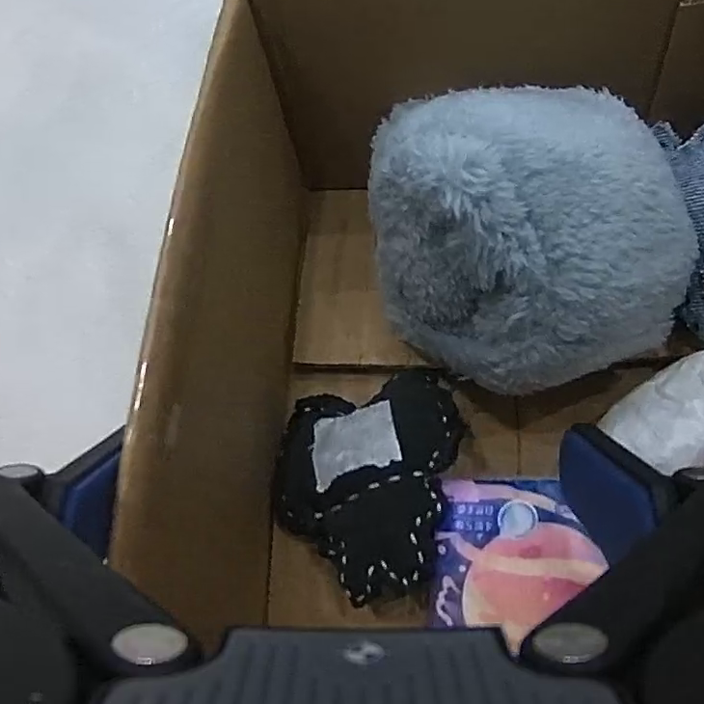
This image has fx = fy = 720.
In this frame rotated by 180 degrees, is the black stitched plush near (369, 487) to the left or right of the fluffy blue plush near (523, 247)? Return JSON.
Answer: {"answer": "right"}
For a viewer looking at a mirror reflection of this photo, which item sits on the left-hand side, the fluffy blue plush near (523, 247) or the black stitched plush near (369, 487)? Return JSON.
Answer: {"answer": "the fluffy blue plush"}
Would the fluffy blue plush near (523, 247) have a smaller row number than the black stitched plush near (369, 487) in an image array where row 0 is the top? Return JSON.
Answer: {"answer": "yes"}
